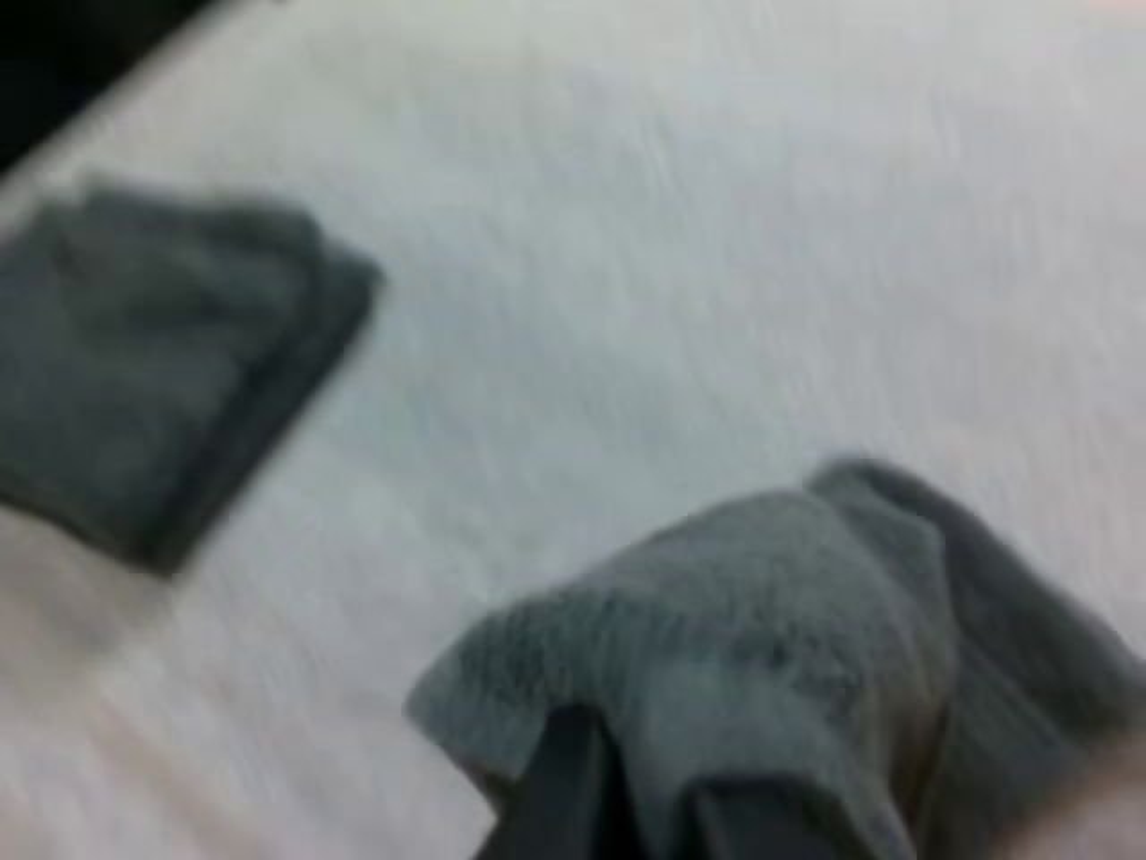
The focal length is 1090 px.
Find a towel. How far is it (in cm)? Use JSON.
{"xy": [169, 330], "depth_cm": 40.3}
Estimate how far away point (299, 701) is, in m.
0.375
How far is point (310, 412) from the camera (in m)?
0.435
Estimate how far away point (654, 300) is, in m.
0.439
